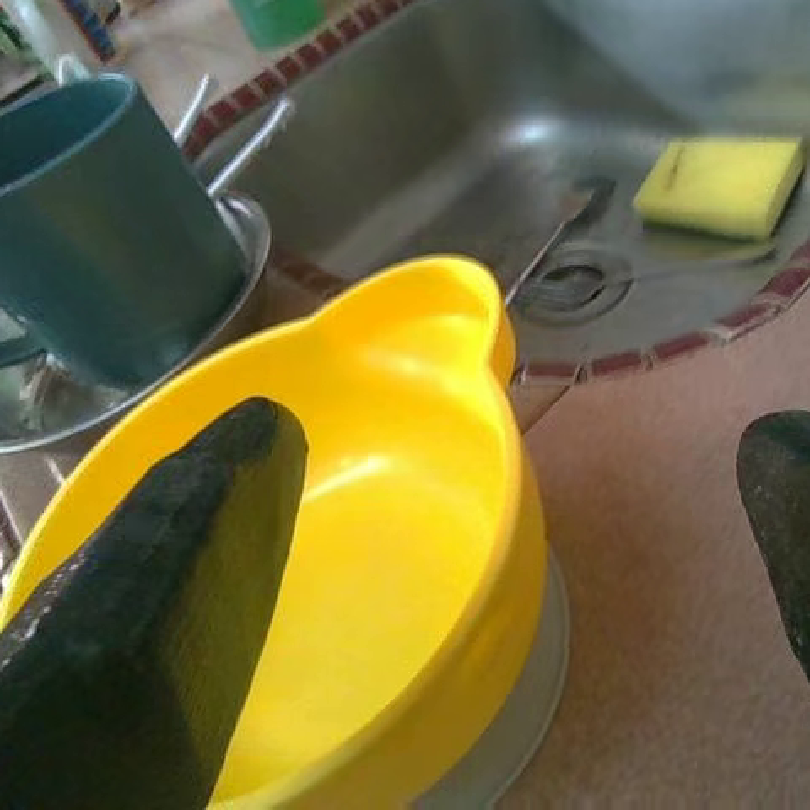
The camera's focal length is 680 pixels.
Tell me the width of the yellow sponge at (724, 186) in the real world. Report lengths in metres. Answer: 0.100m
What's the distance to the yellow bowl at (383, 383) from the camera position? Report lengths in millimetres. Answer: 176mm
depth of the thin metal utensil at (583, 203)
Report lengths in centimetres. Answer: 52.9cm
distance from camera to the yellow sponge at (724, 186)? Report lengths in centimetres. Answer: 45.1cm
